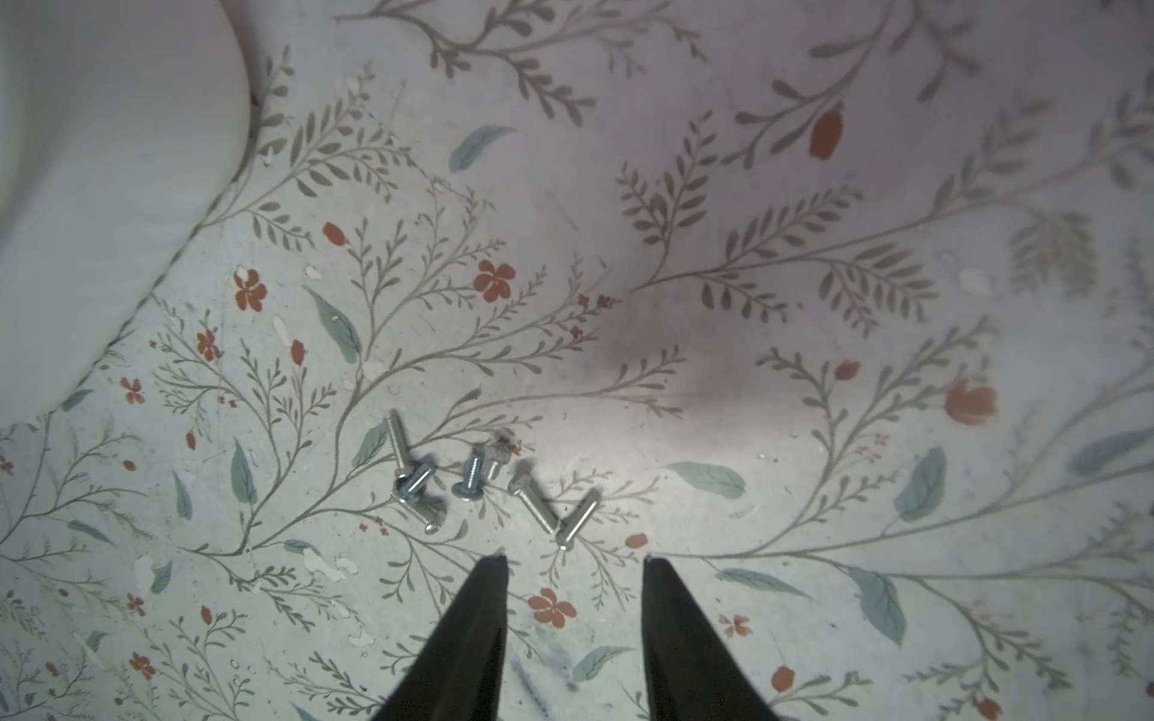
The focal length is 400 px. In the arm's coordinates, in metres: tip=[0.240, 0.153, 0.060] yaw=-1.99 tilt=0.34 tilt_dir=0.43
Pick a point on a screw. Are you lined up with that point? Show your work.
Screw: pixel (523, 489)
Spot straight below the gripper: (611, 470)
Offset right in the image: about -0.031 m
Offset up in the image: about -0.007 m
Image right, in the arm's axes = (cos(yaw), sin(yaw)) = (cos(-1.99), sin(-1.99)) = (-0.407, -0.913)
Image up, in the arm's axes = (-sin(yaw), cos(yaw)) = (0.913, -0.407)
Move = offset right * image right + offset up * image up = -0.031 * (-0.407, -0.913) + (-0.007) * (0.913, -0.407) = (0.006, 0.031) m
Goal = tip + move = (0.240, 0.153) + (0.006, 0.031) = (0.246, 0.184) m
Distance to move = sqrt(0.006^2 + 0.031^2) = 0.032 m
Lined up (within 0.02 m)? 0.032 >= 0.02, so no
